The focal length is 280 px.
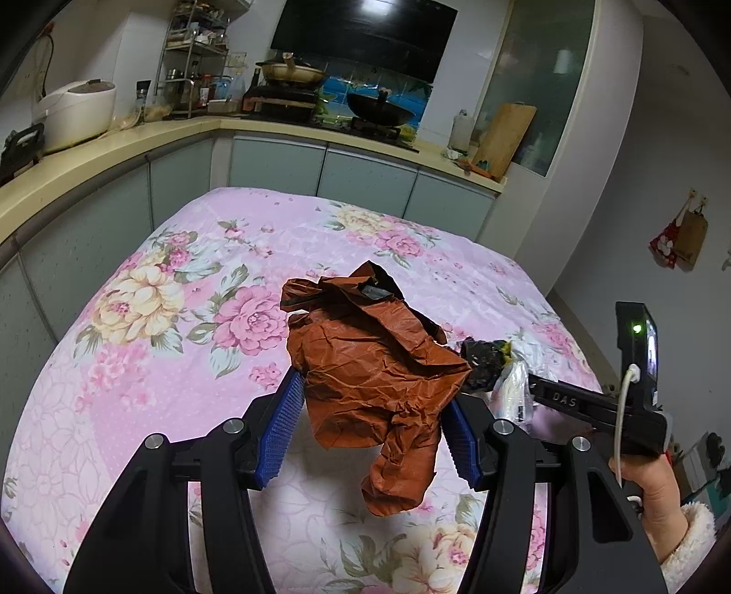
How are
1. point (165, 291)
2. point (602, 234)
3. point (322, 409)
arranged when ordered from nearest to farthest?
point (322, 409) → point (165, 291) → point (602, 234)

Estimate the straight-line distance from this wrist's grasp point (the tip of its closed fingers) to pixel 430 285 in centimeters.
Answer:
26.1

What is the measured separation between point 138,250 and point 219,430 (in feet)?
1.064

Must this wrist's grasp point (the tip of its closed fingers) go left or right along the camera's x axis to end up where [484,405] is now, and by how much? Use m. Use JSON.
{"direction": "right", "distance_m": 0.042}

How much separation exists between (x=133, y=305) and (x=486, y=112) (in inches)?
67.57

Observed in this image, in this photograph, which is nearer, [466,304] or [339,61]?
[466,304]

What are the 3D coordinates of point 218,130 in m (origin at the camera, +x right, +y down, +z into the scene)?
(-0.549, -0.649, 0.805)

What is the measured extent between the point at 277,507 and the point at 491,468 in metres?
0.134

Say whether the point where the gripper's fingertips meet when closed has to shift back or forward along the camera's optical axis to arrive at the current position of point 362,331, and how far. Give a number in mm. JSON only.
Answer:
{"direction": "back", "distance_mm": 22}

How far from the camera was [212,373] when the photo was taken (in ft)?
0.620

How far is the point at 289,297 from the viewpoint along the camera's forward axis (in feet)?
0.397

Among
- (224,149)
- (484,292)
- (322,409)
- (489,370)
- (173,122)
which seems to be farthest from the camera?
(224,149)

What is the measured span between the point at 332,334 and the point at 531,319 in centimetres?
37.3

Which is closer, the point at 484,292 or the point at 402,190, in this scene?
the point at 484,292

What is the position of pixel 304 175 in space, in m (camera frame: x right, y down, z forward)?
(-0.230, -0.487, 0.974)

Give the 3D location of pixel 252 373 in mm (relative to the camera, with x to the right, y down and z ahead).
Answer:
(-87, 53, 200)

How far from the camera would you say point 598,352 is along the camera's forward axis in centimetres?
162.0

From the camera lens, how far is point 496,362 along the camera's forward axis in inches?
8.34

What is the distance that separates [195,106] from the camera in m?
0.803

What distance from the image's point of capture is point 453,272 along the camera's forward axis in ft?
1.369

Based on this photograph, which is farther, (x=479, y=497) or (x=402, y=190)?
(x=402, y=190)

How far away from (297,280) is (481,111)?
68.09 inches

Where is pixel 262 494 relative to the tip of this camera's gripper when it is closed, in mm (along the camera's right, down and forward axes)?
(-61, 80, 2)

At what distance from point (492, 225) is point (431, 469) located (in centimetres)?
123.2

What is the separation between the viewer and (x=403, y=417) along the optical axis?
0.091 meters

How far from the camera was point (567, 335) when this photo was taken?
0.381m

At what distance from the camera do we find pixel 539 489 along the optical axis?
0.171 meters
